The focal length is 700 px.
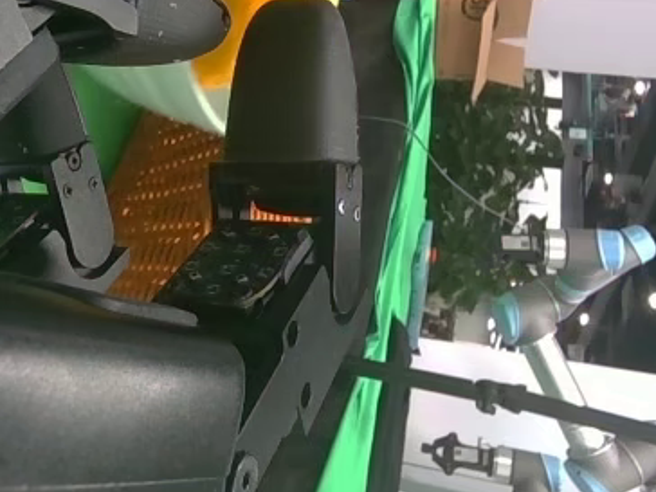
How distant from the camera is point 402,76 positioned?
122.1 centimetres

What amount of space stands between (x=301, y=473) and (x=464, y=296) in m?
4.02

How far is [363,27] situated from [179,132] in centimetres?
94.8

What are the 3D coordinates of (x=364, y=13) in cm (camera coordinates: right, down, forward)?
(6.7, -42.6, 127.1)

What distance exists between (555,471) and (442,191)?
315.4cm

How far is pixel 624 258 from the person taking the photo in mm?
1300

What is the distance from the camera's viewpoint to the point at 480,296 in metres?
4.75

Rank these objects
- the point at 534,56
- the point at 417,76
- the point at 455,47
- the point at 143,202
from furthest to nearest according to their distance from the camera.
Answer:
the point at 534,56 > the point at 455,47 > the point at 417,76 > the point at 143,202

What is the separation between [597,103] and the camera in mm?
5578

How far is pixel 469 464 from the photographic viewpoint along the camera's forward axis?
1.51 metres

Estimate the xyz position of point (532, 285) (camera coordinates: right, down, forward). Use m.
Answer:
(0.459, 0.087, 1.665)

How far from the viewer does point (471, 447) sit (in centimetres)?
152.3

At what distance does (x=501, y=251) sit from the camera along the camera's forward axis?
1.32 m

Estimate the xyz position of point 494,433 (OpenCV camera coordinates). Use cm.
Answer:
(45.3, 51.4, 204.4)

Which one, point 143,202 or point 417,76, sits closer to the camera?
point 143,202

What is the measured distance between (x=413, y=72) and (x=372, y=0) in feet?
0.59

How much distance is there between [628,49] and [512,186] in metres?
1.95

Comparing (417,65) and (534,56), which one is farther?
(534,56)

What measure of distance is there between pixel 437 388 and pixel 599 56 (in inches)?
87.83

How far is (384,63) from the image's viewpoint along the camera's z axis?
123.0cm

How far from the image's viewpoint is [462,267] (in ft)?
15.08

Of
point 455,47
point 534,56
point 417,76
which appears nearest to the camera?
point 417,76
